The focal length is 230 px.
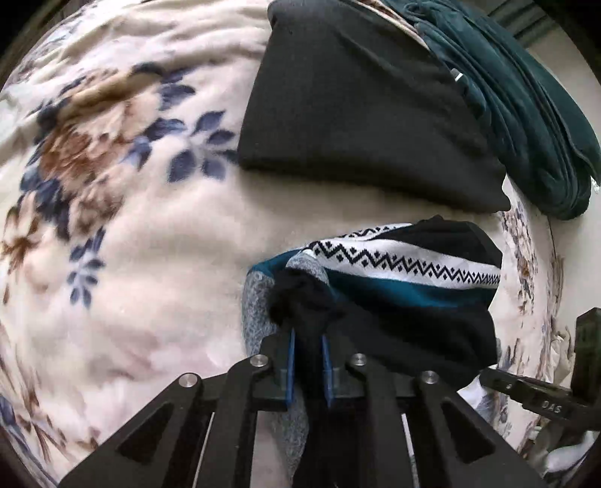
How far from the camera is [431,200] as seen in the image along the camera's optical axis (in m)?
0.160

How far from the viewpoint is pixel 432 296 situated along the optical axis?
0.114 meters

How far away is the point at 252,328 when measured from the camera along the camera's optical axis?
99 mm

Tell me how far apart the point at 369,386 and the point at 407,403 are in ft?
0.059

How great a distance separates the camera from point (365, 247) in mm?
108

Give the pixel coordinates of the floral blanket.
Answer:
(132, 210)

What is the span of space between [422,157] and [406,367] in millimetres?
134

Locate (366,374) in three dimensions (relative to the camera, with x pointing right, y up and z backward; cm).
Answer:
(2.1, -3.9, -6.6)

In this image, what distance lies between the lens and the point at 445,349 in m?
0.112

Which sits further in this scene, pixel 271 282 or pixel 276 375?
pixel 271 282

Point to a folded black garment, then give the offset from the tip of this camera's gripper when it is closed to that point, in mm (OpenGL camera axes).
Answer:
(361, 113), offset (36, 122, 10)

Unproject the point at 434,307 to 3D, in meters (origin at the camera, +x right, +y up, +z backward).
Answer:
(0.074, -0.030, -0.113)

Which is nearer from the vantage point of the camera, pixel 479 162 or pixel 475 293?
pixel 475 293

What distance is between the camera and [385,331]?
0.113 metres

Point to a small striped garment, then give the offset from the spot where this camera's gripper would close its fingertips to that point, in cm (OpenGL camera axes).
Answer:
[406, 285], offset (5.4, 1.8, 1.9)

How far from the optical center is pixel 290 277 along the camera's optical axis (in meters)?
0.102

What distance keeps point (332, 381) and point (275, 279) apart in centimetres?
5.1

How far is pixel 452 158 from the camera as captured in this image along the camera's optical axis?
15.0 centimetres

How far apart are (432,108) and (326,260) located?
17.5cm
